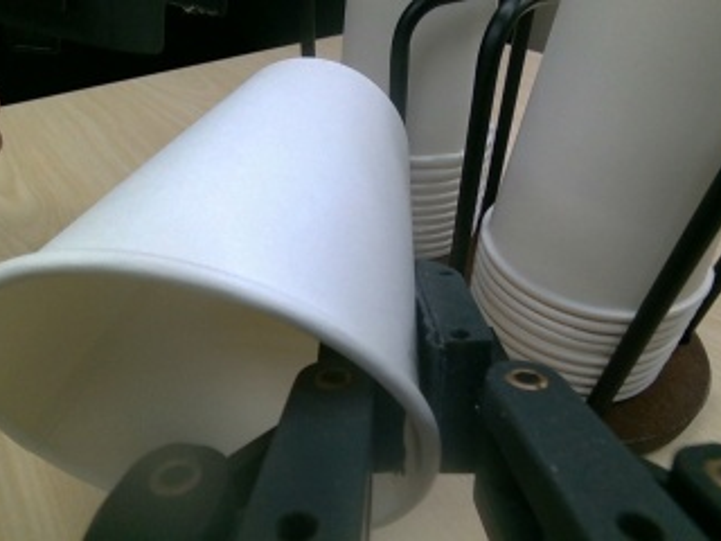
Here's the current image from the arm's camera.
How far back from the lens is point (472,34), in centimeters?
18.0 centimeters.
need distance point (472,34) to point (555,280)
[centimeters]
9.7 centimeters.
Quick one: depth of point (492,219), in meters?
0.175 meters.
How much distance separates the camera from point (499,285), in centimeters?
16.8 centimeters.
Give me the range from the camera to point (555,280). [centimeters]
15.0 centimeters.
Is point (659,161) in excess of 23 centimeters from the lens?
No.
